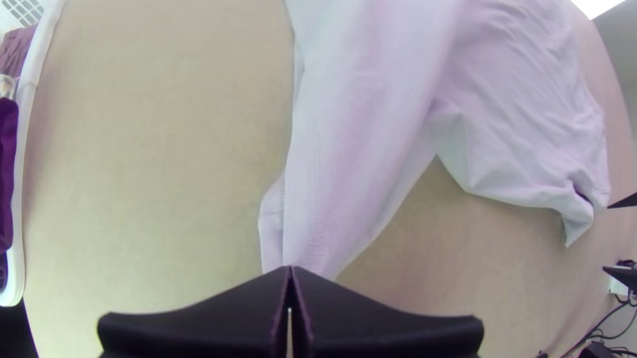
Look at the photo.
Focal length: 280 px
As far as I can tell, the surface at (470, 39) is 10.0 inches from the camera.
Comparing the surface at (252, 158) with the surface at (458, 105), the nearer to the camera is the surface at (252, 158).
Between the surface at (531, 176) and the surface at (101, 25), the one more in the foreground is the surface at (101, 25).
